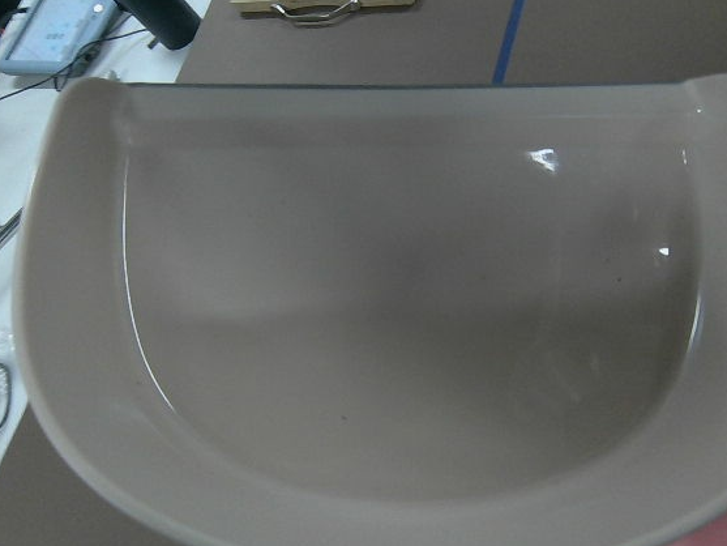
How far away from the viewer does the spot at pixel [41, 383] sit? Tell me briefly.
17.5 centimeters, roughly.
Tell me: the spot at pixel [561, 29] or the spot at pixel [328, 16], which is nearer the camera? Tell me briefly.
The spot at pixel [561, 29], I think.
What is the depth value of the spot at pixel [252, 489]? Tell me briefly.
Estimated at 18.7 centimeters.
Guess how far the spot at pixel [457, 79] is from the lens. Tell me briefly.
Looks like 54.2 centimeters.
I'd like to know which is nearer the camera: the spot at pixel [691, 512] or the spot at pixel [94, 542]. Tell me briefly.
That would be the spot at pixel [691, 512].
